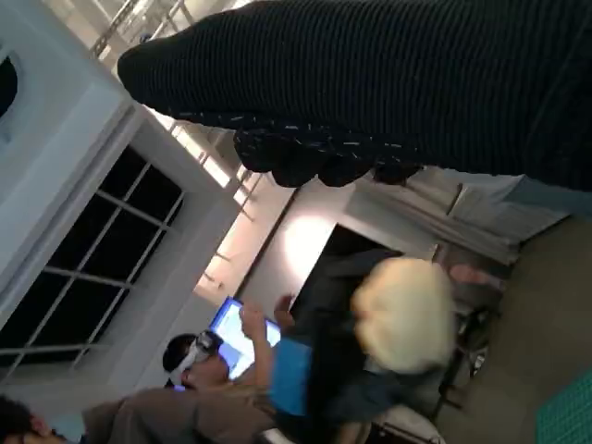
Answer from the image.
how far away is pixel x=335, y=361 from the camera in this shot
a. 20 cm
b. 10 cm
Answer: a
